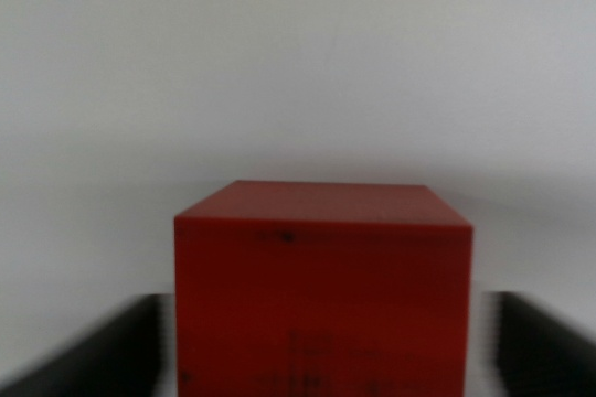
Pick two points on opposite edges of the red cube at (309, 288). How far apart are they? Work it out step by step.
True size ≈ 5.3 cm
Edges: (176, 288), (468, 288)
Size in pixels = 468 − 176 = 292 px
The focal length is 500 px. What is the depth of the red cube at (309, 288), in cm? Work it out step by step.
Distance = focal length × true size ÷ size in pixels = 500 × 5.3 ÷ 292 = 9.1 cm
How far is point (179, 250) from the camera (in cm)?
8.7
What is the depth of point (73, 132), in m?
0.12
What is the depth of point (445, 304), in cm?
9.1
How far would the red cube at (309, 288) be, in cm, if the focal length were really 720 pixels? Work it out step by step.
Distance = focal length × true size ÷ size in pixels = 720 × 5.3 ÷ 292 = 13.1 cm
